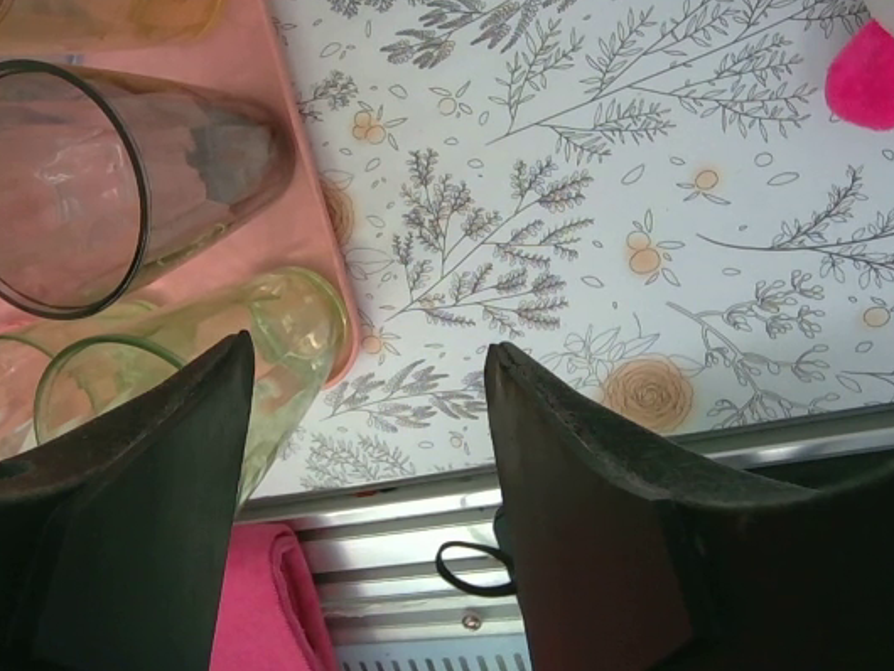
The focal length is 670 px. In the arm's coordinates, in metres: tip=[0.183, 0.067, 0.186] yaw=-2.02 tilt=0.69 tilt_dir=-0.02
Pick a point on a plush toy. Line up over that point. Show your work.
Plush toy: at (869, 81)
Where the gripper would land: (496, 221)
Gap right in the picture: about 0.131 m
Gap up in the picture: about 0.062 m
Picture right, in the arm's axes = (cos(yaw), sin(yaw)) = (cos(-2.02), sin(-2.02)) = (-0.434, -0.901)
Picture up, in the arm's axes = (-sin(yaw), cos(yaw)) = (0.901, -0.434)
Move = gap right * picture right + gap up * picture up = 0.131 * (-0.434, -0.901) + 0.062 * (0.901, -0.434) = (-0.001, -0.145) m
Target = tip + move = (0.183, 0.067) + (-0.001, -0.145) = (0.182, -0.078) m
Length of the move = sqrt((-0.001)^2 + (-0.145)^2) = 0.145 m
Lined up already (within 0.02 m)? 0.145 >= 0.02, so no
